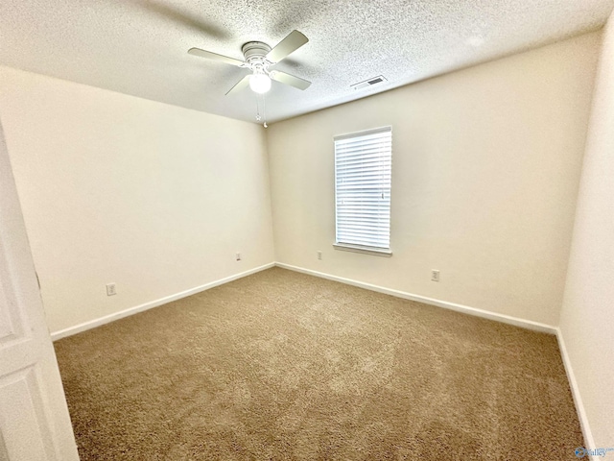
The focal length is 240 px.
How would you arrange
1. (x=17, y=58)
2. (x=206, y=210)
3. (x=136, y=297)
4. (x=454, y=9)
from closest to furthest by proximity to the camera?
(x=454, y=9) → (x=17, y=58) → (x=136, y=297) → (x=206, y=210)

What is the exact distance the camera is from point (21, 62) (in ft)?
6.33

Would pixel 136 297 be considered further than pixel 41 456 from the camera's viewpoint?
Yes

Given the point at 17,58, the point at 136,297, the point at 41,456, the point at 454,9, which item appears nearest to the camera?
the point at 41,456

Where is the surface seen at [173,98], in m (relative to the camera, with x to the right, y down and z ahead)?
(-1.51, -1.49, 2.77)

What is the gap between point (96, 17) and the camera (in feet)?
4.77

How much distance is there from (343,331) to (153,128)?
3079mm

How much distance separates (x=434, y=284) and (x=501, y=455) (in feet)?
5.54

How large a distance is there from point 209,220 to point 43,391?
106 inches

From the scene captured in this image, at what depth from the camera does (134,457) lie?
1250mm

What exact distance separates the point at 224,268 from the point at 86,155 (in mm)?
2055

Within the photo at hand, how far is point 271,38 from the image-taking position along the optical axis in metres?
1.73

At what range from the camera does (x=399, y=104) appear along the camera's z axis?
8.86ft

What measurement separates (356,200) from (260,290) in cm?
179

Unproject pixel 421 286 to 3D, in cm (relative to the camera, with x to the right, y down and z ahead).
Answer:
(133, 65, 285)

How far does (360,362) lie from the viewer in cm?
191

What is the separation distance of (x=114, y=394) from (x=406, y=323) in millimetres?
2432

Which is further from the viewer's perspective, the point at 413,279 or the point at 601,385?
the point at 413,279

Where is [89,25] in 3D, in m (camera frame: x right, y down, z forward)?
(-1.35, -1.27, 1.52)

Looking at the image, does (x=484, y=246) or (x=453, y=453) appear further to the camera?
(x=484, y=246)

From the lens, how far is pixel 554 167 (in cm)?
198

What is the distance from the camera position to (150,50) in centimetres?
181

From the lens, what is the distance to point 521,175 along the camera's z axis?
2117 mm
